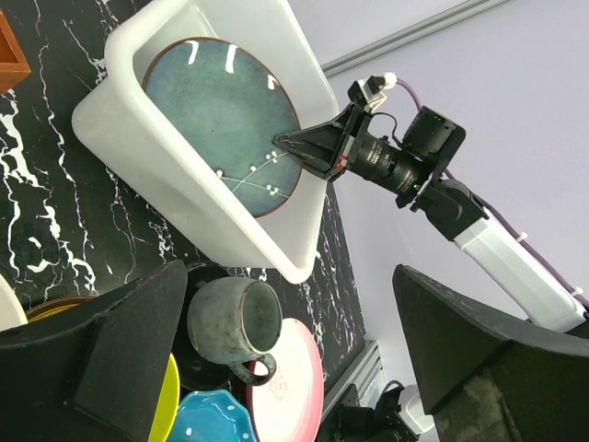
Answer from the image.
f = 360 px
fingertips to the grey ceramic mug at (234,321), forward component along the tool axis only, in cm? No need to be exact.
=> 8 cm.
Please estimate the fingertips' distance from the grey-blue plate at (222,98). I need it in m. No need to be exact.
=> 0.33 m.
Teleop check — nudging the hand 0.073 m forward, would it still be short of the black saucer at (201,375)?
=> No.
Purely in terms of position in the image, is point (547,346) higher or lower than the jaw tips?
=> Lower.
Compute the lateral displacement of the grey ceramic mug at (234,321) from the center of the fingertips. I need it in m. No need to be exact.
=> 0.06 m to the left.
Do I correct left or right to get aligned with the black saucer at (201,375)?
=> Left.
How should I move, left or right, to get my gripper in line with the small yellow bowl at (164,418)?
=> Left.
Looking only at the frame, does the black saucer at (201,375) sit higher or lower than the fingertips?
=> Lower.
